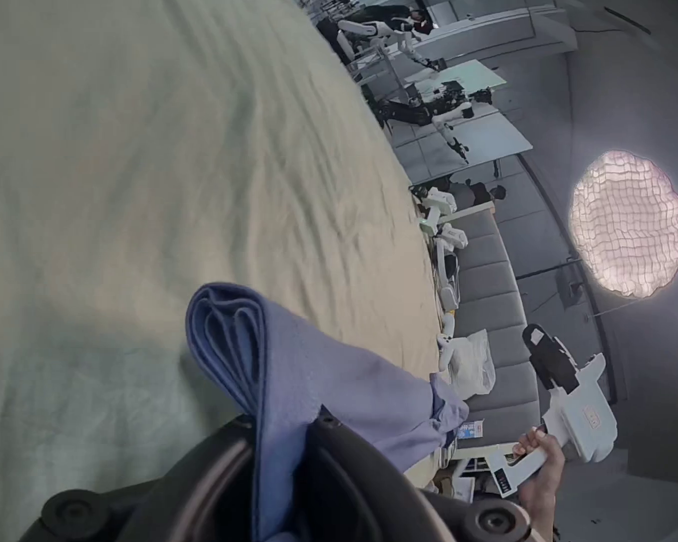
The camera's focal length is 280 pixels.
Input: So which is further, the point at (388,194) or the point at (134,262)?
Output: point at (388,194)
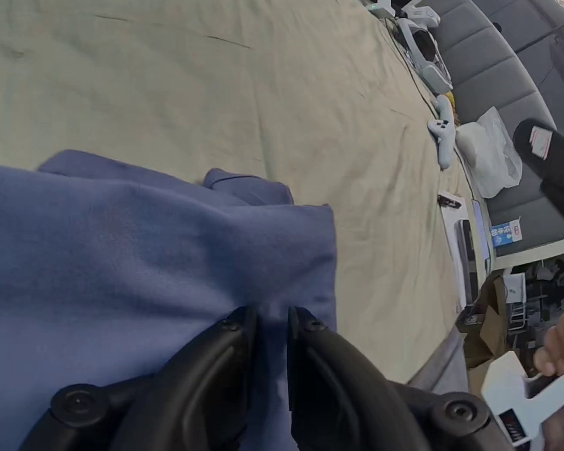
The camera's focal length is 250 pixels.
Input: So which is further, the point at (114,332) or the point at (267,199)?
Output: point at (267,199)
